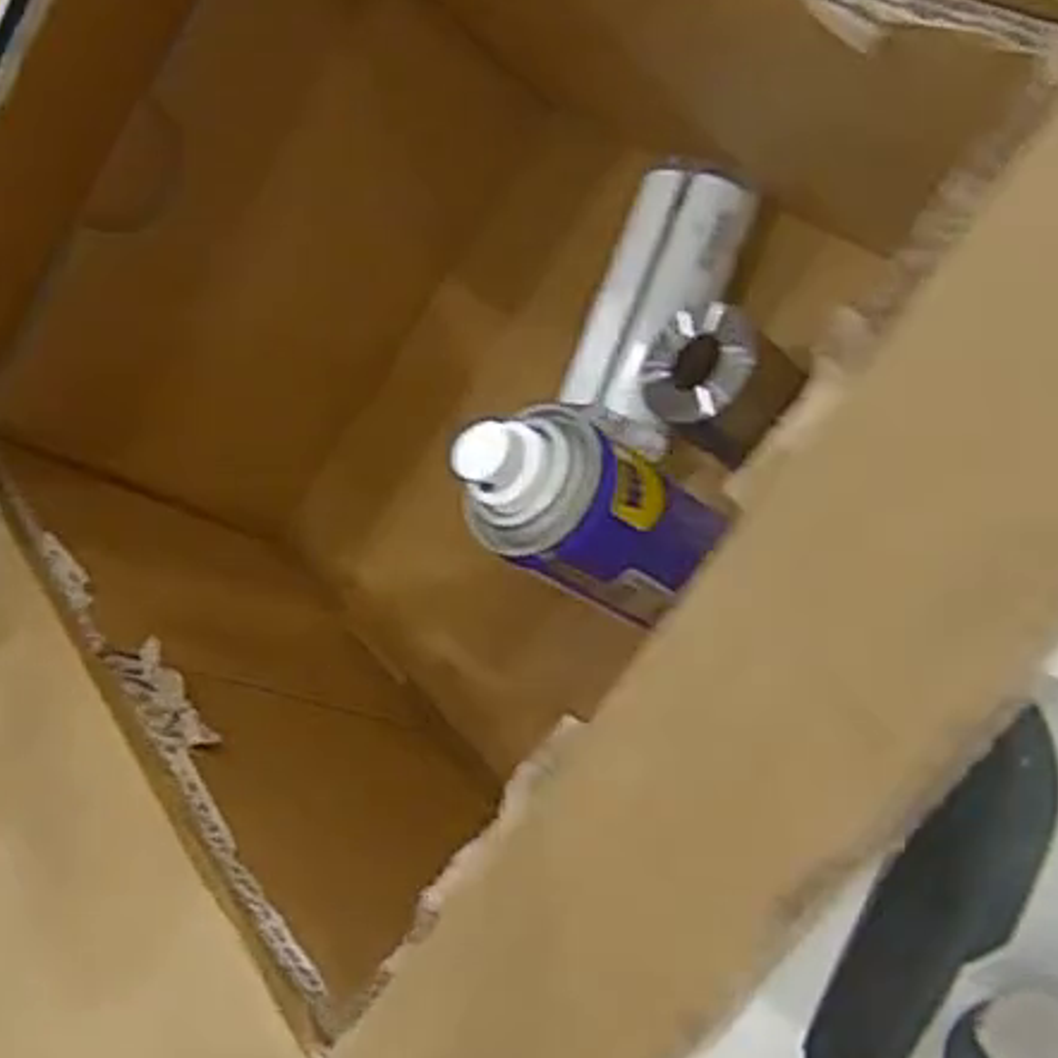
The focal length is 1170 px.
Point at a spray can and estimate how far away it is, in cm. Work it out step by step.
Pixel: (578, 508)
Endpoints: (526, 569), (622, 443)
Apparent size = √((622 - 526)² + (569 - 443)²) = 158 px
True size ≈ 4.1 cm
Distance from the camera = focal length · true size / apparent size = 1170 · 4.1 / 158 = 30.4 cm
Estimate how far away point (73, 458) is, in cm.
46.2
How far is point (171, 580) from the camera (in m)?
0.42
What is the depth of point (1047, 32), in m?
0.18
